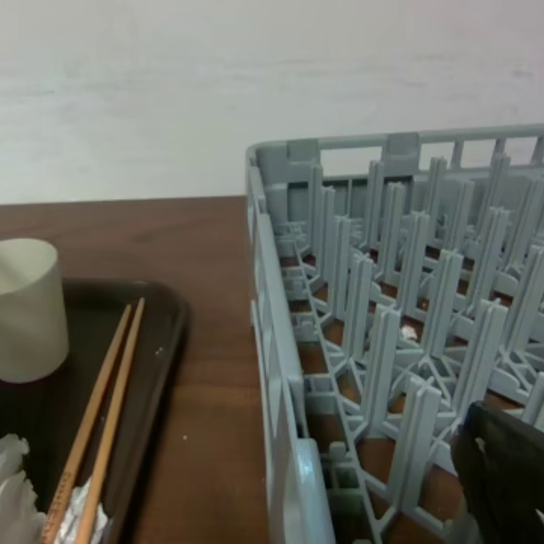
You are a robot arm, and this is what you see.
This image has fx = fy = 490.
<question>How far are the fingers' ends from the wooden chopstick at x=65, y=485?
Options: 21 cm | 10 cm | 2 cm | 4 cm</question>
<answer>21 cm</answer>
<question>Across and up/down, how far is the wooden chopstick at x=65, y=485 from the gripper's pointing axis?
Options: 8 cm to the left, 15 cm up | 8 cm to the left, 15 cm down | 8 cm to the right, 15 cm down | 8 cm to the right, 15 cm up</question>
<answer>8 cm to the left, 15 cm down</answer>
